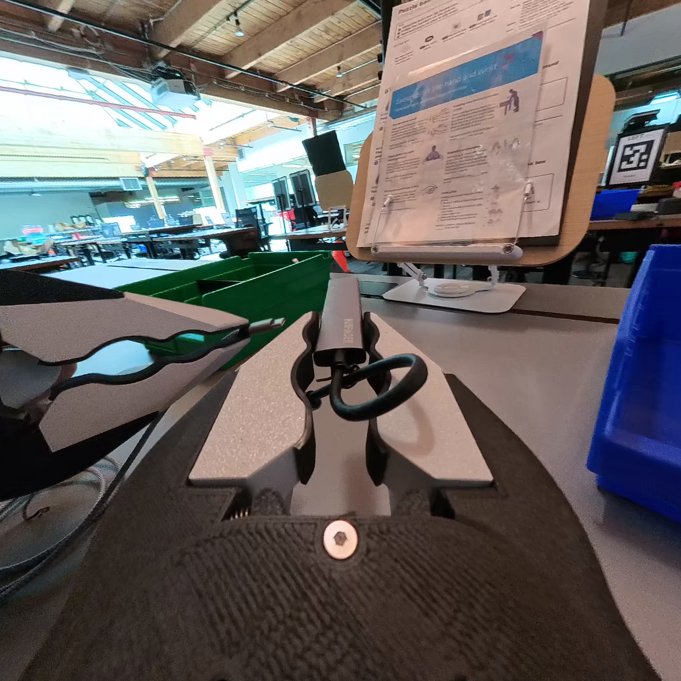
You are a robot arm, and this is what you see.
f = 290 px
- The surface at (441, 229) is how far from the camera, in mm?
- approximately 422 mm
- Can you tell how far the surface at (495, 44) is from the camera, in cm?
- approximately 40.3 cm
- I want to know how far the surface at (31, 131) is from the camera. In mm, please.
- approximately 4464 mm
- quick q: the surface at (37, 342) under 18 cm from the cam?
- yes
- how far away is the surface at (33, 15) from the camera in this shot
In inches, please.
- approximately 133.4 in
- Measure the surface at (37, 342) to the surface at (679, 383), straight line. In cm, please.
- approximately 44.7 cm
